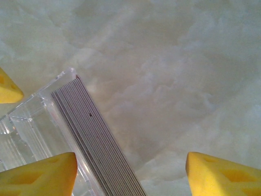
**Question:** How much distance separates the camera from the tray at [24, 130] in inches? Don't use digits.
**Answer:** seven inches

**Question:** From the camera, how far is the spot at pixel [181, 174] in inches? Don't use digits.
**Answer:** six inches

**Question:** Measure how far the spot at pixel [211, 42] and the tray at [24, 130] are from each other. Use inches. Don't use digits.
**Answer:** nine inches

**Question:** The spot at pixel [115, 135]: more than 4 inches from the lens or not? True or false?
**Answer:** true

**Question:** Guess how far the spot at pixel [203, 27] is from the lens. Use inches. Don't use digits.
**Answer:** six inches

